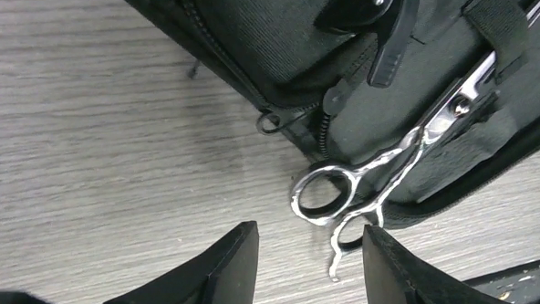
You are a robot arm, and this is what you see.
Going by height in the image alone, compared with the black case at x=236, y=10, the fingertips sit lower.
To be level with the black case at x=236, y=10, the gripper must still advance 3 cm.
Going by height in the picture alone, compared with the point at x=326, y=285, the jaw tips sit higher.
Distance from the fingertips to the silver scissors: 8 cm.
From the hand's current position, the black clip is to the right.
